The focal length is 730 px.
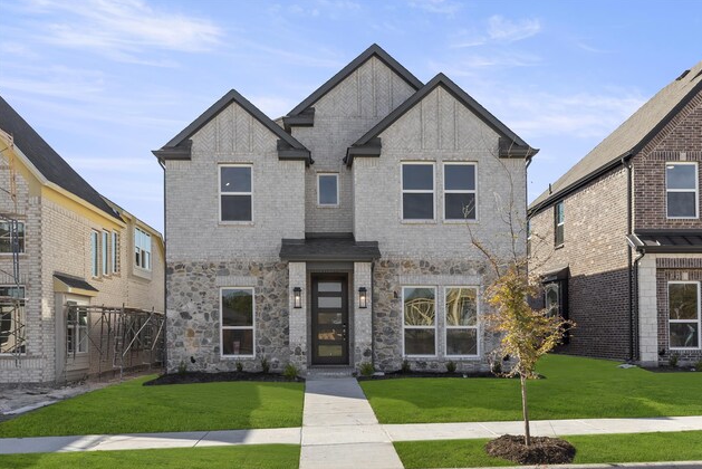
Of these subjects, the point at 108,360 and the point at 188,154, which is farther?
the point at 108,360

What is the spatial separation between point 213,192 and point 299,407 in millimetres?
7596

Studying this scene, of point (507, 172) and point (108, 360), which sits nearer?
point (507, 172)

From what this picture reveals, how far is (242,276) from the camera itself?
1882cm

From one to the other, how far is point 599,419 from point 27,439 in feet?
29.0

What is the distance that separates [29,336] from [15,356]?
588 millimetres

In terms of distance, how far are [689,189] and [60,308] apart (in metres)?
17.0

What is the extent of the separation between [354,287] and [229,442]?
838 centimetres

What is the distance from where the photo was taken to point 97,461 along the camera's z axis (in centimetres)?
902

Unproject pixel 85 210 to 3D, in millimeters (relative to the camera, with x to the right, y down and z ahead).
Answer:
(-7649, -691, 21064)

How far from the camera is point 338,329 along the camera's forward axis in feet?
63.3

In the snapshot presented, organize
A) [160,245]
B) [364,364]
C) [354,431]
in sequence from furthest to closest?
[160,245], [364,364], [354,431]

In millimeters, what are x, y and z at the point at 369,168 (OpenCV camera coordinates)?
(491, -1719, 18919)

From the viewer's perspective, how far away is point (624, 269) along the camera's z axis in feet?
67.7

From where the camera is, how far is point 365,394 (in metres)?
14.7

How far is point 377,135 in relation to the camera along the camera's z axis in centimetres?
1886

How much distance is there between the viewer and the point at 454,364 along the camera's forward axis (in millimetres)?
18528

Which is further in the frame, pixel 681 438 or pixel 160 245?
pixel 160 245

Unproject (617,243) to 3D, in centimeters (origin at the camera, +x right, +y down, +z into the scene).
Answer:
(770, 27, 2109)

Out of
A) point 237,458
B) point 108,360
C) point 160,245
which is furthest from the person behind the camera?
point 160,245

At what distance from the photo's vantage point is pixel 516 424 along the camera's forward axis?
11325 millimetres

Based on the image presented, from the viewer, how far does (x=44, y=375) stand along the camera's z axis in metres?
17.6

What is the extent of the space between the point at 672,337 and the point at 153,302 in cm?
1888
